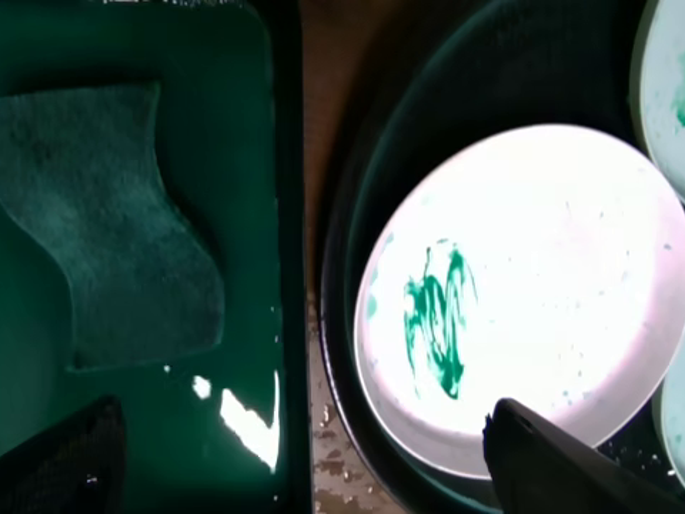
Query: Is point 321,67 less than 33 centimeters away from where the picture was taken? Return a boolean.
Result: True
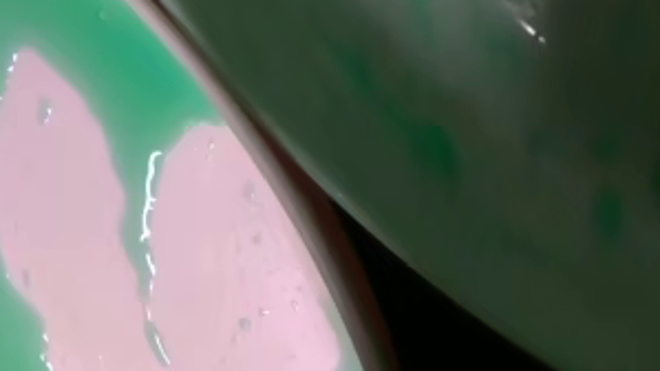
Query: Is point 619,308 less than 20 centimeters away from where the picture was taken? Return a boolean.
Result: True
